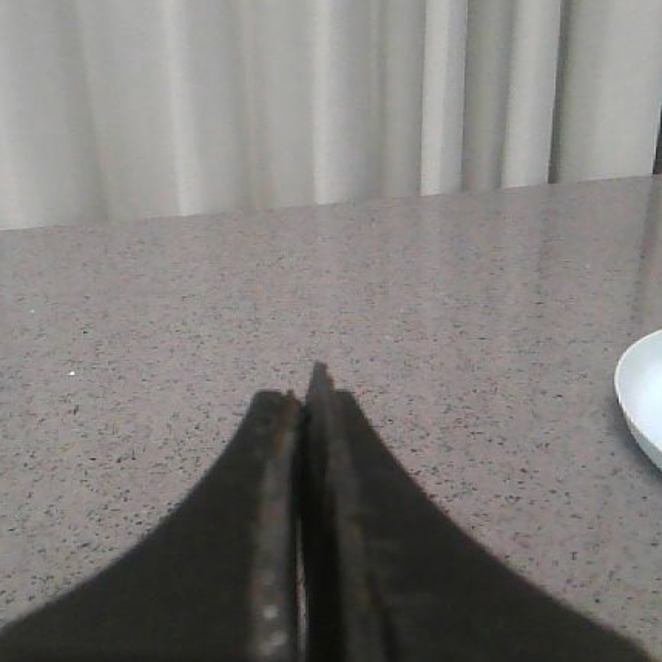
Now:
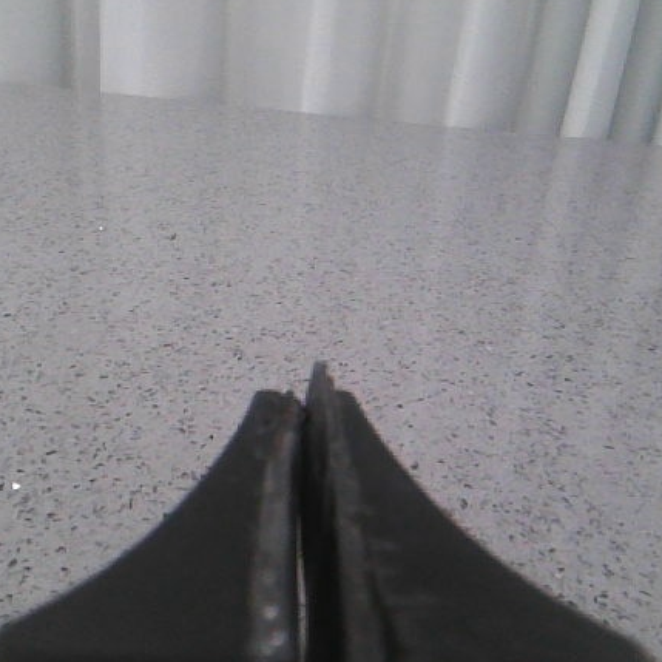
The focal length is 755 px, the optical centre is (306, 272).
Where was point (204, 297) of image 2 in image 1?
[112, 477]
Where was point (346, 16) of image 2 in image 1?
[206, 123]
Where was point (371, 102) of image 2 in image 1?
[245, 193]
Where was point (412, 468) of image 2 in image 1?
hidden
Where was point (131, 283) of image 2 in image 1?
[43, 476]
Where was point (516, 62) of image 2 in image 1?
[368, 136]
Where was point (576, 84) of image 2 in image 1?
[425, 147]
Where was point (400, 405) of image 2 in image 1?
hidden
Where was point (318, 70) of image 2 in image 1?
[190, 175]
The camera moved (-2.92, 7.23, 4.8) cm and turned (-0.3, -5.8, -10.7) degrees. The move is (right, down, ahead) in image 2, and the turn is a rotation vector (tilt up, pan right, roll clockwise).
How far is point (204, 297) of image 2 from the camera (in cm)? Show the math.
Same point in image 1: (112, 477)
Lens distortion: small
Corrected for the turn = (112, 477) rotated by (0.3, 5.8, 10.7) degrees = (158, 437)
Disparity in y = 437 - 297 = 140 px
Pixels from centre = 437 - 272 = 165 px
Depth = (focal length * move down - pixels from centre * move ahead) / disparity = (755 * 7.23 - 165 * 4.8) / 140 = (5458.65 - 792) / 140 = 4666.65 / 140 = 33.3 cm
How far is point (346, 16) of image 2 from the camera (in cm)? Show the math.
Same point in image 1: (206, 123)
Lens distortion: small
Corrected for the turn = (206, 123) rotated by (0.3, 5.8, 10.7) degrees = (312, 111)
Disparity in y = 111 - 16 = 95 px
Pixels from centre = 111 - 272 = -161 px
Depth = (focal length * move down - pixels from centre * move ahead) / disparity = (755 * 7.23 - (-161) * 4.8) / 95 = (5458.65 - (-772.8)) / 95 = 6231.45 / 95 = 65.6 cm
